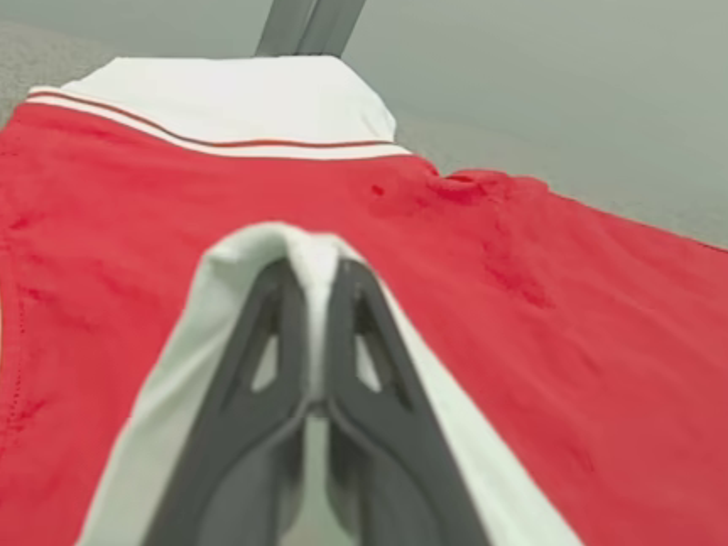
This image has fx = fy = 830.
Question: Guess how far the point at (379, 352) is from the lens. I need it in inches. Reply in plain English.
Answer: In this image, the depth of the point at (379, 352) is roughly 3.5 inches.

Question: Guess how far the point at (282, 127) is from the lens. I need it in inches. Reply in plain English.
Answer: In this image, the depth of the point at (282, 127) is roughly 13.4 inches.

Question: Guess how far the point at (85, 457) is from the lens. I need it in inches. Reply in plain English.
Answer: In this image, the depth of the point at (85, 457) is roughly 7.8 inches.

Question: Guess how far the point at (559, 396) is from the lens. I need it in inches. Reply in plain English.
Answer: In this image, the depth of the point at (559, 396) is roughly 11.4 inches.

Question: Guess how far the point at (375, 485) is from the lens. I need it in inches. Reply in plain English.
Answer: In this image, the depth of the point at (375, 485) is roughly 2.9 inches.

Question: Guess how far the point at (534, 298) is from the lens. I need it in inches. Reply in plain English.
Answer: In this image, the depth of the point at (534, 298) is roughly 12.8 inches.

